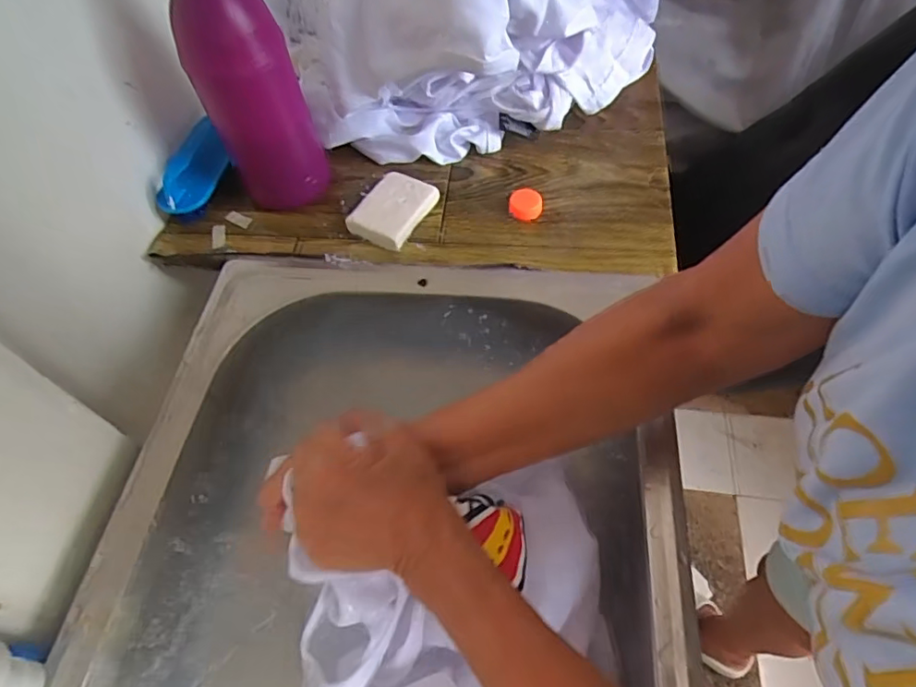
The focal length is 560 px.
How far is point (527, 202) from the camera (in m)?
0.538
